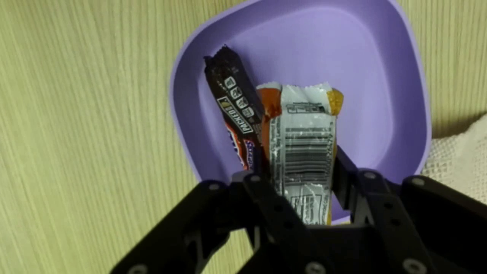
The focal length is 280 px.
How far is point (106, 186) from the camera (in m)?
0.261
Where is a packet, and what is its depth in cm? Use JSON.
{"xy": [301, 109], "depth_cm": 14.2}
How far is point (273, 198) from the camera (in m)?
0.102
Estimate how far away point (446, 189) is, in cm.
11.3
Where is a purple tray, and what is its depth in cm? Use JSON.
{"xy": [306, 42], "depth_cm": 22.3}
